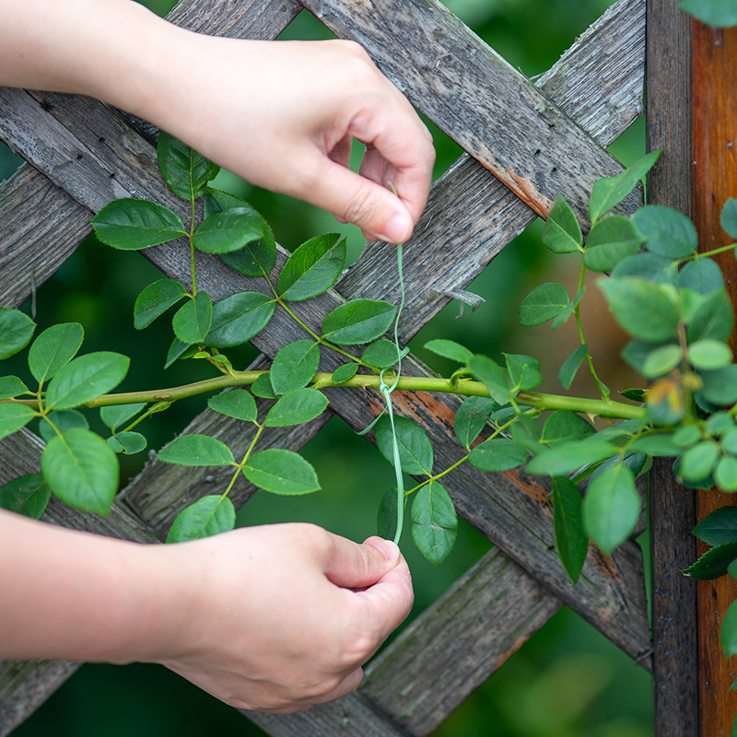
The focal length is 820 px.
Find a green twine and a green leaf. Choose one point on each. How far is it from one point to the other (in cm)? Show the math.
Green twine: pixel (389, 409), depth ≈ 41.2 cm
Green leaf: pixel (569, 526), depth ≈ 37.5 cm
Offset in the image plane ≈ 9.7 cm
Depth offset = 41.2 - 37.5 = 3.7 cm
Total distance = √(offset in the image plane² + depth offset²) = √(9.7² + 3.7²) = 10.4 cm
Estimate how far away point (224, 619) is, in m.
0.331
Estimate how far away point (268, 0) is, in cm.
42.6
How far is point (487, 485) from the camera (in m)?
0.480
